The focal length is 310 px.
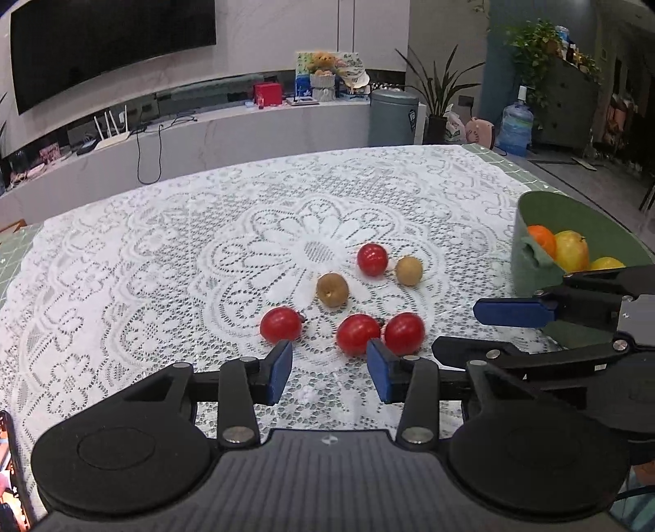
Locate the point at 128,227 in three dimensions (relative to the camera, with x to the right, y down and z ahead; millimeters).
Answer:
(-277, -63, 354)

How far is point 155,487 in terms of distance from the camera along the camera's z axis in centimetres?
3.8

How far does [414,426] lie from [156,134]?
1.57 m

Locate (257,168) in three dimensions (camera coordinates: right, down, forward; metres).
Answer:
(-0.119, -0.176, 0.483)

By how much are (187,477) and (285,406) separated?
0.504 feet

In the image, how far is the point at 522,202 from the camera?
0.25 metres

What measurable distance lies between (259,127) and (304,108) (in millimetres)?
247

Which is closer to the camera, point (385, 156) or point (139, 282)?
point (139, 282)

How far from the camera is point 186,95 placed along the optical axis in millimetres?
1355

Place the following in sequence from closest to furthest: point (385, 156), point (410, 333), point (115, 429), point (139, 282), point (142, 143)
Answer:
point (115, 429), point (410, 333), point (139, 282), point (385, 156), point (142, 143)

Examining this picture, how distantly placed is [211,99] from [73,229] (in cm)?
143.3

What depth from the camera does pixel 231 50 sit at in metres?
1.25

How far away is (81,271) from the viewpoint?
28.5 centimetres

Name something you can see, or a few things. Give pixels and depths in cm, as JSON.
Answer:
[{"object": "grey bin", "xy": [393, 117], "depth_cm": 136.7}, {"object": "green bowl", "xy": [532, 262], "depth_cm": 18.7}]

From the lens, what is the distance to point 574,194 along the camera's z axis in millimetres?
1513

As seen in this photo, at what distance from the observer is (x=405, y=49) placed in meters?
1.56

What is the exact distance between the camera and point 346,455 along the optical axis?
52 millimetres

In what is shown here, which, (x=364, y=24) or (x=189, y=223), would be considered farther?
(x=364, y=24)
